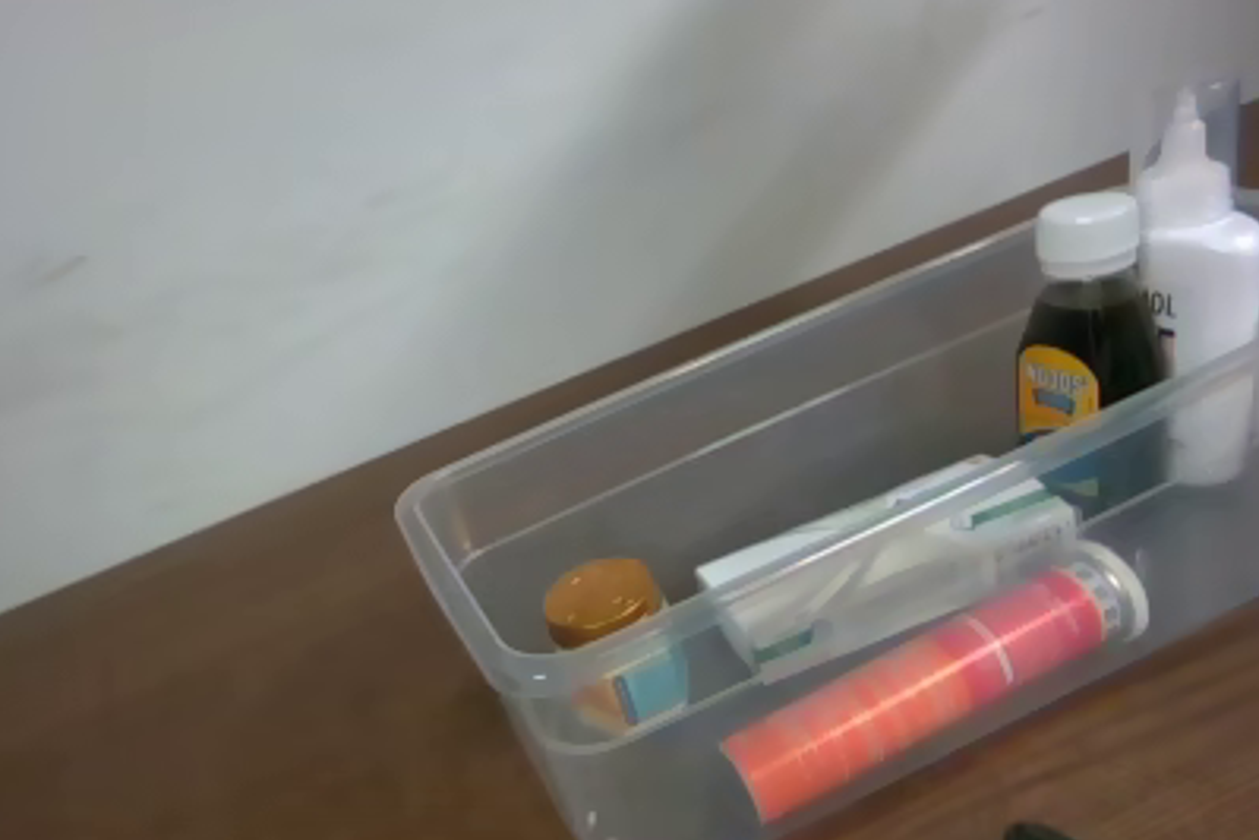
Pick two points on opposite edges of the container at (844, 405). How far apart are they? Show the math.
Physical size ≈ 16.0 cm
Edge pixels: (900, 275), (1090, 681)
Size in the image = √((1090 - 900)² + (681 - 275)²) = 448 px
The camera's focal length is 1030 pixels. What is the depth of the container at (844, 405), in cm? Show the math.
Depth = focal length · physical size / size in the image = 1030 · 16.0 / 448 = 36.8 cm
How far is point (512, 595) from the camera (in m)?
0.377
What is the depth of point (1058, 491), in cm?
27.5
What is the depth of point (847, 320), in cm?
38.1
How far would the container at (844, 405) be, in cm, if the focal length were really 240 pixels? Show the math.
Depth = focal length · physical size / size in the image = 240 · 16.0 / 448 = 8.6 cm
